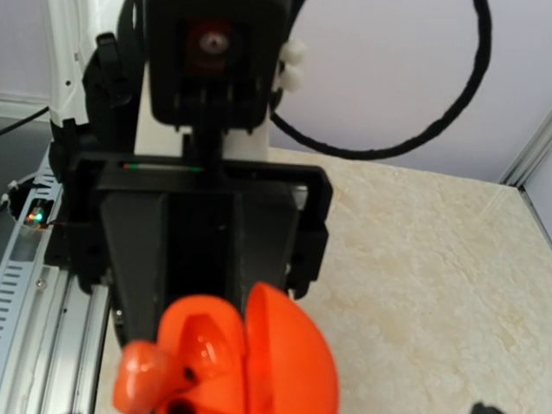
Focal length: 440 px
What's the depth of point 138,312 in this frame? 11.4cm
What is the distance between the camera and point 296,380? 8.1cm
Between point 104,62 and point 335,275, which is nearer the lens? point 104,62
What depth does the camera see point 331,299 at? 53.6cm
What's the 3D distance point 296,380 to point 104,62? 23.6cm
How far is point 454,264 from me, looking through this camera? 63.1cm
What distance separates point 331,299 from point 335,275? 3.9cm
